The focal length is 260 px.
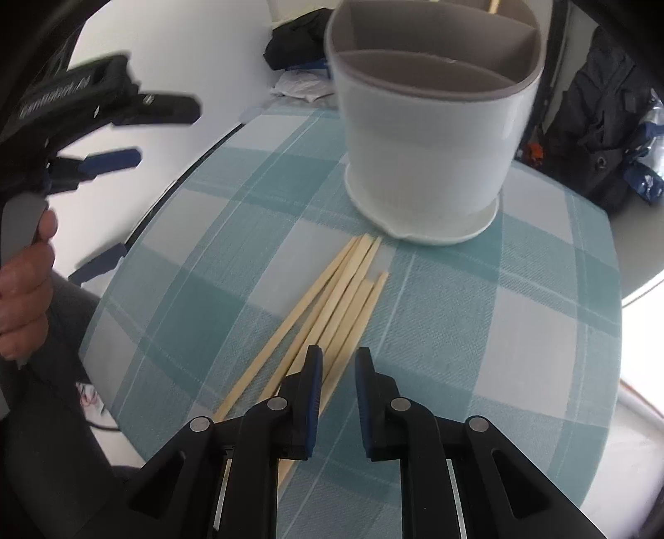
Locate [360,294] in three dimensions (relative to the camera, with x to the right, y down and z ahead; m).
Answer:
(0.012, 0.004, 0.149)

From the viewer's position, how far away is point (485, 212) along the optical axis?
0.145 m

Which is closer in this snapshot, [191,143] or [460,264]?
[460,264]

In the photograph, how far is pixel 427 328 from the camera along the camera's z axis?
0.138 m

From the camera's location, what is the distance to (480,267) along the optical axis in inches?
5.98

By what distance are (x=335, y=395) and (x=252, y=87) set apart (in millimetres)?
1261

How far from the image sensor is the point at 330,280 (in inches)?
6.18

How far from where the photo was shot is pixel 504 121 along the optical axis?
79mm

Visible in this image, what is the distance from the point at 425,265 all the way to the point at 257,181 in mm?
160

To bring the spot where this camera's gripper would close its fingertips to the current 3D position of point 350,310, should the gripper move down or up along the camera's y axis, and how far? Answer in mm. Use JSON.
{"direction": "up", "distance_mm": 24}

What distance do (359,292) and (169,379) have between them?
0.139 m

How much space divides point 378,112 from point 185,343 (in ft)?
0.577

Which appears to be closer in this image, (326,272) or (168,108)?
(168,108)

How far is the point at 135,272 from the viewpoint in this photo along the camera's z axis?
17.6 centimetres

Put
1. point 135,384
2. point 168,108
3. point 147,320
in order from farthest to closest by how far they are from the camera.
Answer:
point 147,320
point 135,384
point 168,108

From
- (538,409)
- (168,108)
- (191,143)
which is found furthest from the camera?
(191,143)

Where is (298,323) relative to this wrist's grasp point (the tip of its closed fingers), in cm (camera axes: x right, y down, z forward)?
(-2.5, -1.6, 1.7)

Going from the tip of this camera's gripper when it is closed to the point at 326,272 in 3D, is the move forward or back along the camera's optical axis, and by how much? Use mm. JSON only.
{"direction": "forward", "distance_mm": 29}

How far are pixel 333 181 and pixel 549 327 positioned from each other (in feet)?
0.644

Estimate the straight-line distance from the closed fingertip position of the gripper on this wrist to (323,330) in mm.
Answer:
20

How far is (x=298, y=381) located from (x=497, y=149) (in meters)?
0.139

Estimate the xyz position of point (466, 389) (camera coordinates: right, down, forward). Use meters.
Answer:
(0.070, 0.056, 0.120)

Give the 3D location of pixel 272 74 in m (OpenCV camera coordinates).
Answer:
(-0.321, -1.018, 0.868)

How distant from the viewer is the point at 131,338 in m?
0.150

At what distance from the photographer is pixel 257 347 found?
0.468 feet

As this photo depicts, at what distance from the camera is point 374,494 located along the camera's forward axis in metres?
0.100

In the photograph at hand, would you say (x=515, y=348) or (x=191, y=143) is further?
(x=191, y=143)
